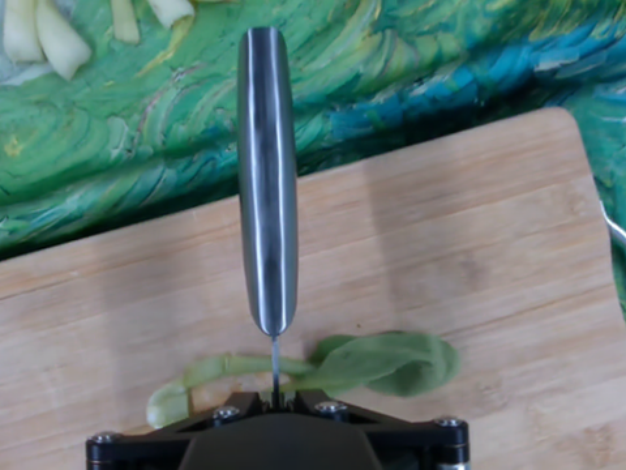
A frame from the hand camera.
What's the depth of the bamboo cutting board near (487, 235) in this frame?
[A] 29.6 cm
[B] 42.1 cm
Answer: A
Compared with the small green pakchoi near (381, 363), is the steel knife near (269, 170) farther from the camera?
[A] No
[B] Yes
Answer: A
Depth check: is point (437, 235) in front of point (287, 150) from the camera's point of view?
[A] Yes
[B] No
Answer: B
Is point (455, 88) more distant from the camera than 50 cm?
[A] Yes
[B] No
Answer: B
Guess how far point (534, 257) is from the lens.
[A] 13.8 cm
[B] 29.7 cm
Answer: B
